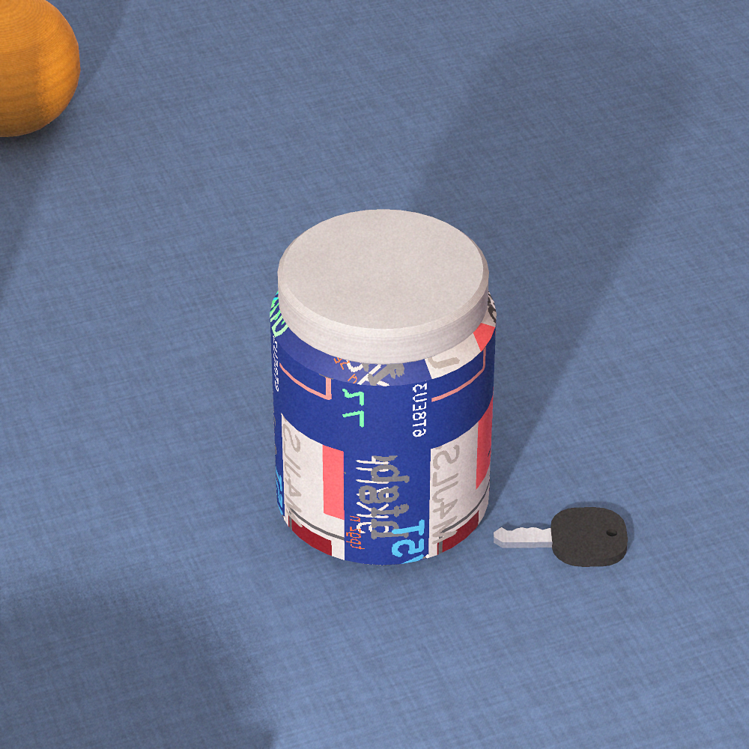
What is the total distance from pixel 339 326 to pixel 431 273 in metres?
0.042

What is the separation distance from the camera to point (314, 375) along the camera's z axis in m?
0.786

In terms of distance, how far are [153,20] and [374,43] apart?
0.355 ft

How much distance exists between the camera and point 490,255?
38.73 inches

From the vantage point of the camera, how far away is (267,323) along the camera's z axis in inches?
37.31

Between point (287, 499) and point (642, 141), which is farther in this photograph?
point (642, 141)

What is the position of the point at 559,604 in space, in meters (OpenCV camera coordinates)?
(0.065, 0.081, 0.825)

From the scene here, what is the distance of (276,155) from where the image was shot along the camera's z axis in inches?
40.98

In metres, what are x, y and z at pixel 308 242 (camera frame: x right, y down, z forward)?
(-0.023, -0.045, 0.808)

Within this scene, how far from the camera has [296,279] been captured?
791 millimetres

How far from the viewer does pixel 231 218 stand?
3.294 feet

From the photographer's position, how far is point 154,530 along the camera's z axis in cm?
85.4

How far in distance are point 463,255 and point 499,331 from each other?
0.145m

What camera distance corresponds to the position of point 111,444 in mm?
891

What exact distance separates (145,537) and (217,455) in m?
0.051

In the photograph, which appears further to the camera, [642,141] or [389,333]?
[642,141]
